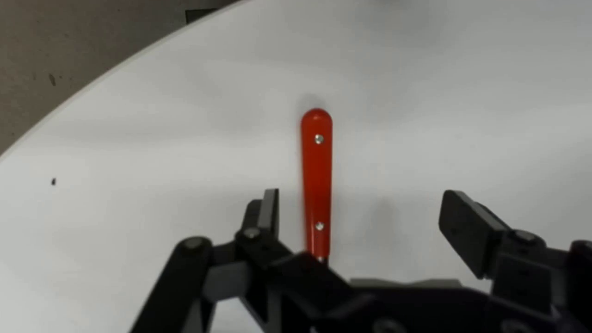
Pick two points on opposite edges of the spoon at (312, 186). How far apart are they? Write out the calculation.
Physical size ≈ 1.6 cm
Edge pixels: (302, 186), (331, 186)
Size in the image = 331 - 302 = 29 px
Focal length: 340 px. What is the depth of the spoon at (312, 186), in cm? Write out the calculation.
Depth = focal length · physical size / size in the image = 340 · 1.6 / 29 = 18.8 cm
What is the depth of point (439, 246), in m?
0.214
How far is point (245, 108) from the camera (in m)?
0.183
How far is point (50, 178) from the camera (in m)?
0.179
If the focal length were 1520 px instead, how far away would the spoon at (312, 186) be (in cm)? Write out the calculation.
Depth = focal length · physical size / size in the image = 1520 · 1.6 / 29 = 83.9 cm
